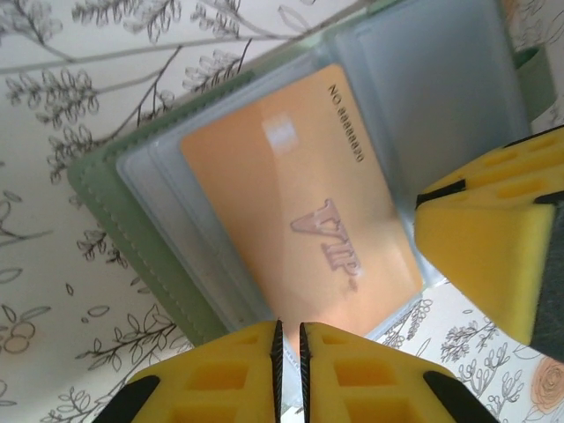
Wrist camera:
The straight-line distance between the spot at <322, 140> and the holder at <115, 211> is 6.3 cm.
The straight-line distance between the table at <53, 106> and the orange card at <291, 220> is 6.9 cm.
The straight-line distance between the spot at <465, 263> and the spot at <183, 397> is 7.3 cm.
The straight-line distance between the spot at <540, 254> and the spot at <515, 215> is 0.9 cm.
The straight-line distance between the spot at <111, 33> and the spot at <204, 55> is 2.4 cm.
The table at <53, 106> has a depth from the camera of 8.5 cm.
